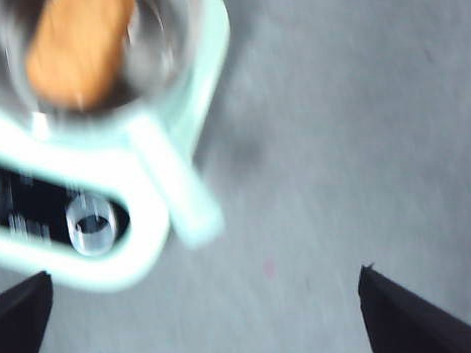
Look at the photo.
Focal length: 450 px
Q: distance from fingertips to the potato @ column 81, row 32? Use cm. Leave out the unit.
A: 19.6
